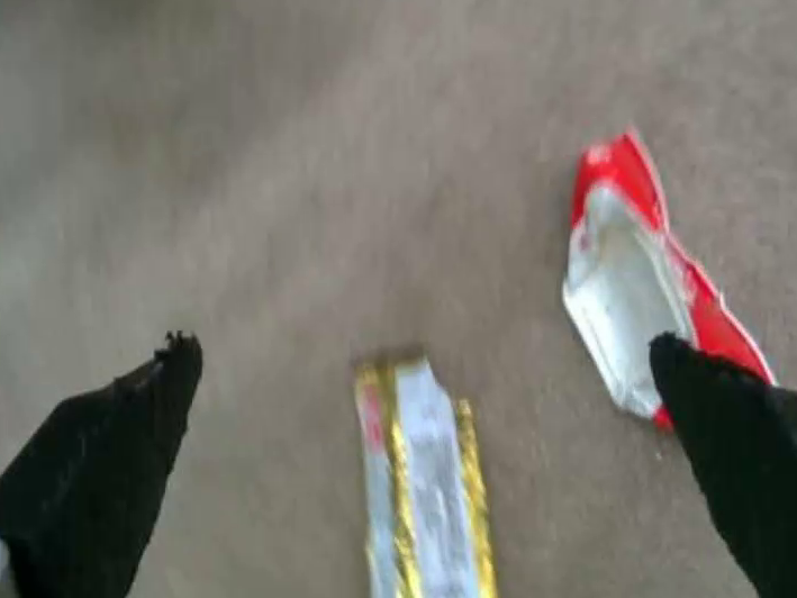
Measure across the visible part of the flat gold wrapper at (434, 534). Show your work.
True size: about 7.5 cm
Edges: (367, 539), (489, 530)
Apparent size = sqrt((489 - 367)^2 + (539 - 530)^2) = 122 px
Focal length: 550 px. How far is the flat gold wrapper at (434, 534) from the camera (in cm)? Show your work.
Depth = focal length * true size / apparent size = 550 * 7.5 / 122 = 33.8 cm
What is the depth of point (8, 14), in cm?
49.0
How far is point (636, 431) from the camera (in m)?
0.348
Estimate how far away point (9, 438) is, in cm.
38.6
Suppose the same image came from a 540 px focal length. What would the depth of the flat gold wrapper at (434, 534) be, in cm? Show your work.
Depth = focal length * true size / apparent size = 540 * 7.5 / 122 = 33.2 cm
